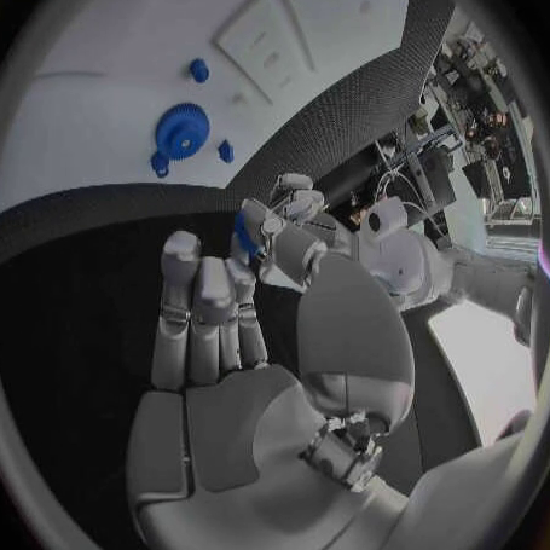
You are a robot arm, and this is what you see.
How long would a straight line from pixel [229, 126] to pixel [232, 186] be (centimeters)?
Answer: The real-world distance between pixel [229, 126] and pixel [232, 186] is approximately 16.0 centimeters.
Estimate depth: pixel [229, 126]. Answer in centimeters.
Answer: The distance from the camera to pixel [229, 126] is 17.3 centimeters.
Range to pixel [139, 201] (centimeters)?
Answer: From the viewpoint of this photo, pixel [139, 201] is 18.5 centimeters away.
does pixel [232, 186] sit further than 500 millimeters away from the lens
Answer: no
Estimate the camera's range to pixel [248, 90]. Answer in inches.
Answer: Looking through the camera, pixel [248, 90] is about 5.4 inches away.
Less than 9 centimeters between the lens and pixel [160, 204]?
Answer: no
